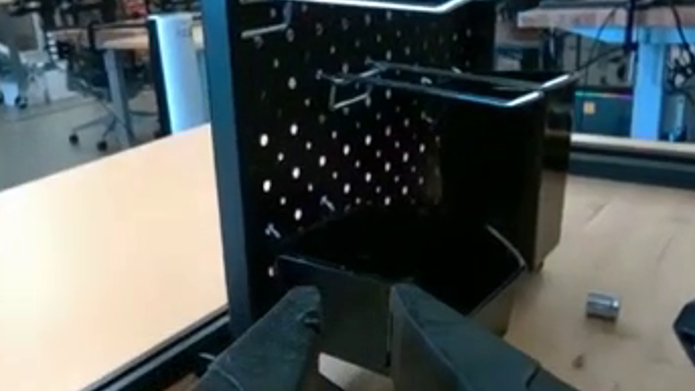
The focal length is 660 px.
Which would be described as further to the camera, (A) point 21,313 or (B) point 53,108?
(B) point 53,108

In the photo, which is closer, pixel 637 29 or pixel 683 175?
pixel 683 175

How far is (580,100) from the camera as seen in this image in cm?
248.4

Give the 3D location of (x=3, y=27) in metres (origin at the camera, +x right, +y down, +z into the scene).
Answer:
(-2.422, -1.182, 4.433)

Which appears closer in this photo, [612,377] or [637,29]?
[612,377]

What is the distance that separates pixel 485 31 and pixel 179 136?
675mm

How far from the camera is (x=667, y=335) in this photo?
44.4 centimetres

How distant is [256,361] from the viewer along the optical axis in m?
0.075

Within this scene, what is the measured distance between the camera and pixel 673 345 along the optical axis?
1.415ft

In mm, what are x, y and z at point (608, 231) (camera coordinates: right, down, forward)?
(234, 33, 608)

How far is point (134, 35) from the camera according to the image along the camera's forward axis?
159.99 inches

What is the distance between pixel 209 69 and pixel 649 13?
2058 mm

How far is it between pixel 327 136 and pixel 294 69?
0.170 feet

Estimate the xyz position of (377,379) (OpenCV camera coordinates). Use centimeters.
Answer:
(1.8, 11.4, 40.8)

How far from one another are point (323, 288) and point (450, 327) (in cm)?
23.3

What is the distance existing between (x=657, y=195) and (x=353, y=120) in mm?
420

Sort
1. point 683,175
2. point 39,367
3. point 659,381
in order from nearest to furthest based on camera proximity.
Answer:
point 659,381, point 39,367, point 683,175

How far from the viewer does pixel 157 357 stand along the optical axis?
42.2cm

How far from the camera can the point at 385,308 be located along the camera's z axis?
302 mm

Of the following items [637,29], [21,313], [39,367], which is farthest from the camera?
[637,29]

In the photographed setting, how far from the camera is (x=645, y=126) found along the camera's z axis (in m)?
2.247

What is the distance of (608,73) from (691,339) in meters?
2.615

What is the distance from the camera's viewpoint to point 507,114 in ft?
1.442
